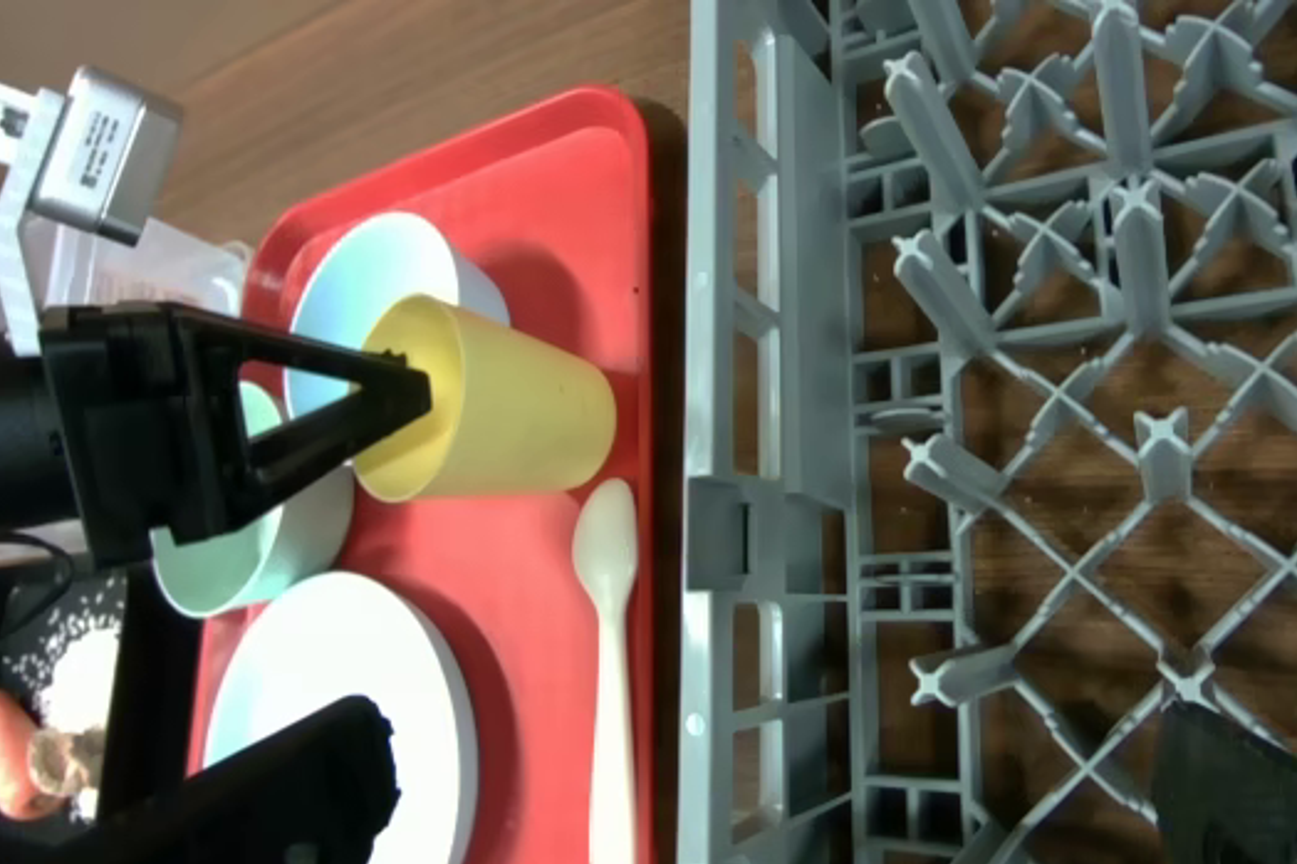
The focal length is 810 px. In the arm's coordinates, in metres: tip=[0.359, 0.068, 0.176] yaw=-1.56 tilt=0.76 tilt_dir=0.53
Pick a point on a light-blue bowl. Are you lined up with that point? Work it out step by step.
Light-blue bowl: at (382, 261)
Spot straight below the gripper: (961, 681)
Offset right in the image ~ -0.291 m
Offset up in the image ~ 0.187 m
Image right, in the arm's axes = (cos(yaw), sin(yaw)) = (cos(-1.56), sin(-1.56)) = (0.011, -1.000)
Image up, in the arm's axes = (-sin(yaw), cos(yaw)) = (1.000, 0.011)
Move = offset right * image right + offset up * image up = -0.291 * (0.011, -1.000) + 0.187 * (1.000, 0.011) = (0.184, 0.293) m
Target = tip + move = (0.359, 0.068) + (0.184, 0.293) = (0.543, 0.361) m
Distance to move = sqrt(0.184**2 + 0.293**2) = 0.346 m
Lined up (within 0.02 m)? 0.346 >= 0.02, so no
